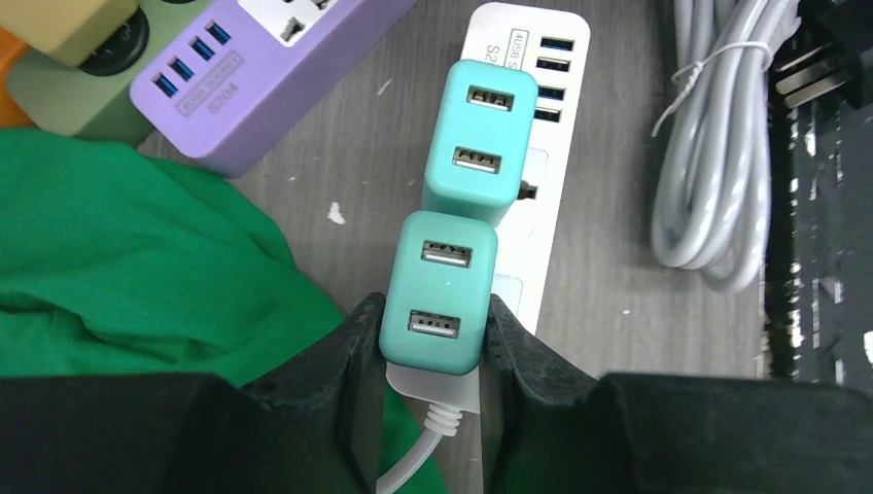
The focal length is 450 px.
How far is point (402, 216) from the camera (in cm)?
20.3
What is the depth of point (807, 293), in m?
0.19
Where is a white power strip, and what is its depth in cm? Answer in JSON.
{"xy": [511, 30], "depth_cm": 17.4}
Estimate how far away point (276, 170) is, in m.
0.21
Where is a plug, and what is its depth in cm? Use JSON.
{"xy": [431, 334], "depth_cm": 11.2}
